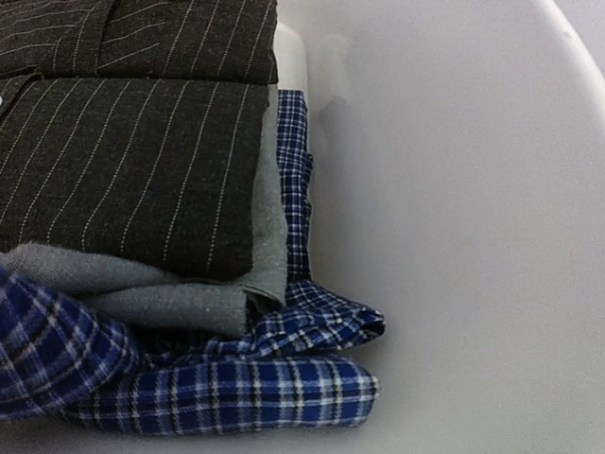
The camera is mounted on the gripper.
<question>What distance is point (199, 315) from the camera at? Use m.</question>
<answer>0.078 m</answer>
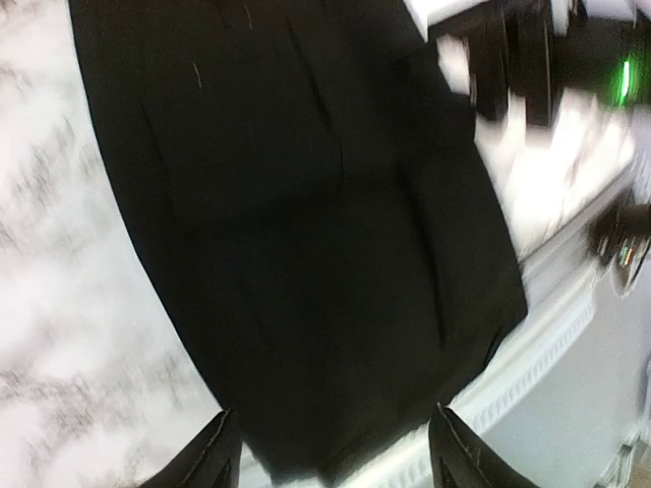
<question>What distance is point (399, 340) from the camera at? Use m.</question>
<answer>0.234 m</answer>
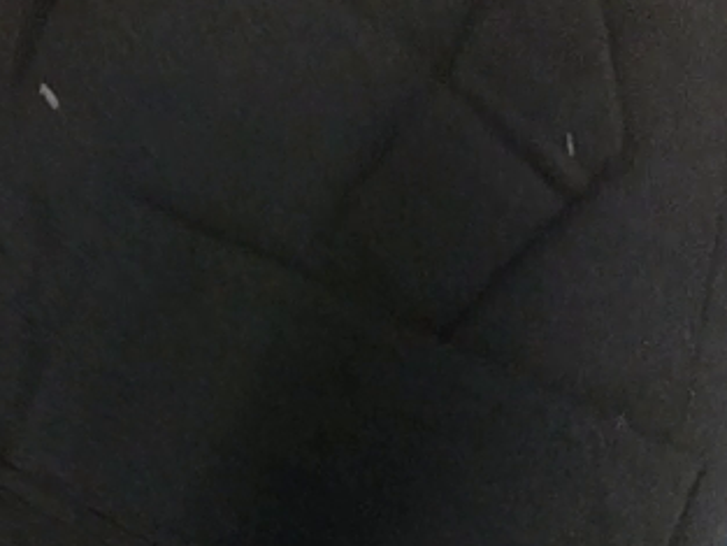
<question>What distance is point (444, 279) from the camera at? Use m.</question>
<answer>0.136 m</answer>
